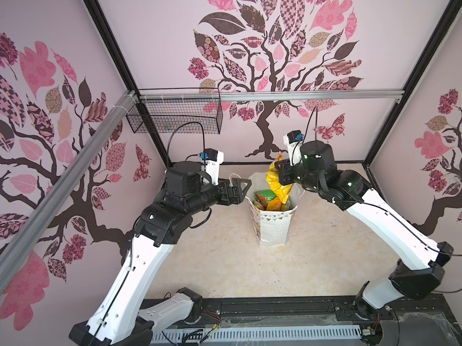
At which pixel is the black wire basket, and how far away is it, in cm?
(197, 112), 109.3 cm
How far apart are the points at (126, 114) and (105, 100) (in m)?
0.077
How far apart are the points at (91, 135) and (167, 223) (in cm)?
54.6
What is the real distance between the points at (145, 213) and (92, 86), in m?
0.569
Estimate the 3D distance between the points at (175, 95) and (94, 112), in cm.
31.7
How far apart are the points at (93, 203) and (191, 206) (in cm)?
48.6
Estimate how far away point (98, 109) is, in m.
0.732
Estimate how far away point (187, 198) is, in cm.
46.8
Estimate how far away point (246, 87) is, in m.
0.939
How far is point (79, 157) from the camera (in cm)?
63.7
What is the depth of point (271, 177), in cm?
62.3
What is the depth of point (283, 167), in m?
0.569
